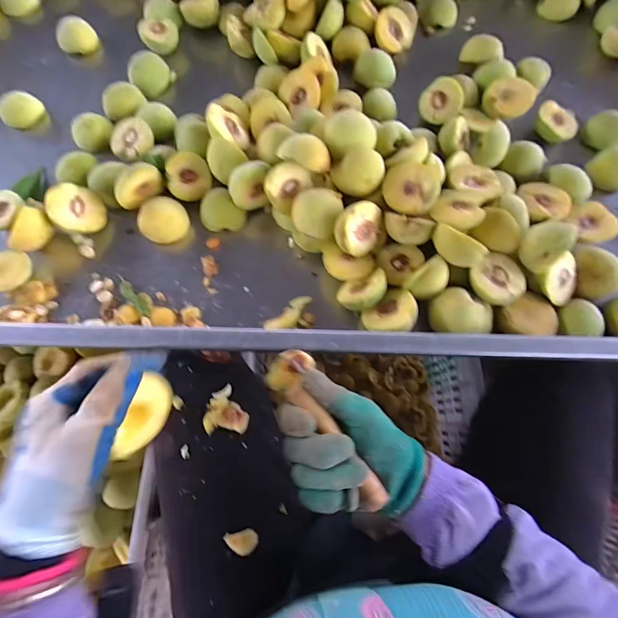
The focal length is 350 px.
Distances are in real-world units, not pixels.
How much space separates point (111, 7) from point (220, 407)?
0.689 metres

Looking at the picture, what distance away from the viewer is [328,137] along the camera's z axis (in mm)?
405

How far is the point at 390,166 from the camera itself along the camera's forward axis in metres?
0.410

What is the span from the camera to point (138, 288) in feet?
1.378

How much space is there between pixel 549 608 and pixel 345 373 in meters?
0.466

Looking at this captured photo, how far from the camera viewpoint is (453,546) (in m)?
0.277

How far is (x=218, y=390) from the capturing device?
1.294 feet

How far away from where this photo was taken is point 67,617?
226 millimetres

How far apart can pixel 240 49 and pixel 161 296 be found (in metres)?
0.392

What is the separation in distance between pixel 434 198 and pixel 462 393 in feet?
1.039

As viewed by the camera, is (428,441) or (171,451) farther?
(428,441)

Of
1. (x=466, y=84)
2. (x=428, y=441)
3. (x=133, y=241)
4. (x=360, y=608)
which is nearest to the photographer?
(x=360, y=608)

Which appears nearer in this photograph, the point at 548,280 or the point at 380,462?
the point at 380,462

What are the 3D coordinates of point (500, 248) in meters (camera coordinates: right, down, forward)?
(0.221, -0.069, 0.409)

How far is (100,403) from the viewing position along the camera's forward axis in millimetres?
234

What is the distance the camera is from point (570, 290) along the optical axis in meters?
0.411

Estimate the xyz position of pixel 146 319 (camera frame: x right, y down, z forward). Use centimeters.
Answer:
(-18.3, 1.1, 40.0)

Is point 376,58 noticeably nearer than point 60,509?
No

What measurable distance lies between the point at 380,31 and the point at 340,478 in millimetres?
606

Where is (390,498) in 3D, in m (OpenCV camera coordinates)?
(0.065, 0.151, 0.282)

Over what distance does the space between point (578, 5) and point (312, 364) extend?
27.88 inches

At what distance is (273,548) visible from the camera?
1.218ft

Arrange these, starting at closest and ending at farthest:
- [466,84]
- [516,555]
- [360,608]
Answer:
[360,608] → [516,555] → [466,84]
